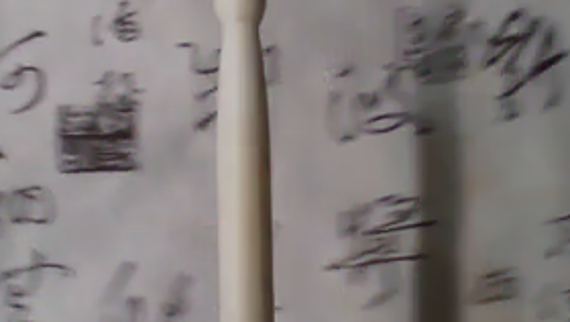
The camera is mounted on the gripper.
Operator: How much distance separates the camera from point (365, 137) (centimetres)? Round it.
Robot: Maybe 36 centimetres.
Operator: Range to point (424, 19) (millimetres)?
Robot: Maybe 365 millimetres.
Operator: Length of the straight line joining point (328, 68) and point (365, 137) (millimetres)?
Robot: The distance is about 31 millimetres.
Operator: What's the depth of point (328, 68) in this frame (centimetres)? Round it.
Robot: It's roughly 36 centimetres from the lens.
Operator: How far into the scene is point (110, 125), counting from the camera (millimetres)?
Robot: Somewhere near 364 millimetres.
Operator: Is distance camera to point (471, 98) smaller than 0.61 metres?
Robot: Yep
